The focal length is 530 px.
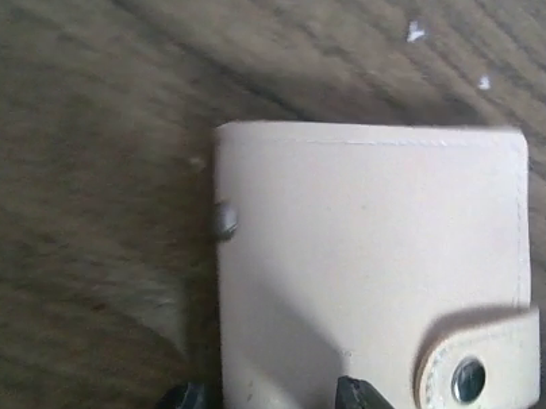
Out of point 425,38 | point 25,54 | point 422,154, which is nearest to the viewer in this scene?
point 25,54

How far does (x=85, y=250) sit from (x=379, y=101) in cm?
7.0

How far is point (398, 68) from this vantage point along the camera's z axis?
4.76 inches

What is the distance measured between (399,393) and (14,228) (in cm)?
7.6

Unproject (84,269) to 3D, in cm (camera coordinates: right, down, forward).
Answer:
(-3.1, 1.1, 8.7)

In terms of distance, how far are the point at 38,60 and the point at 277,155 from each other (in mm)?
40

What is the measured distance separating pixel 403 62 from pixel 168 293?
0.074 meters

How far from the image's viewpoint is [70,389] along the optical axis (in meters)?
0.086

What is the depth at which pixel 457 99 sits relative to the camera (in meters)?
0.131

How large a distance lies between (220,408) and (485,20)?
0.371ft

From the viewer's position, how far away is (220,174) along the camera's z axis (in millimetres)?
93

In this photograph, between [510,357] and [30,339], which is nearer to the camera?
[30,339]

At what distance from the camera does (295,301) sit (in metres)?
0.091

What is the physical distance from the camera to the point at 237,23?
10.0cm

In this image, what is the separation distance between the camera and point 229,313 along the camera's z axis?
92mm

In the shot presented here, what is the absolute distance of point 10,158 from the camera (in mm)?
81

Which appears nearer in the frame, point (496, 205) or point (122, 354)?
point (122, 354)

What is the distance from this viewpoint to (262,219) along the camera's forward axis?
89 mm

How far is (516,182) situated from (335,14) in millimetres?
54

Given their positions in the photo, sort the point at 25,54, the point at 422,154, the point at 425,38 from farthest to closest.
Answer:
the point at 425,38 → the point at 422,154 → the point at 25,54

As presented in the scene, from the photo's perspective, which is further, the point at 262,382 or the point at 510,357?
the point at 510,357

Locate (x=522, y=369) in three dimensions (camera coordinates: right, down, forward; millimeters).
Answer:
(56, 37, 117)

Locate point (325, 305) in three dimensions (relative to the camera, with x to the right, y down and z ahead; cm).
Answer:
(0.9, 1.8, 9.2)
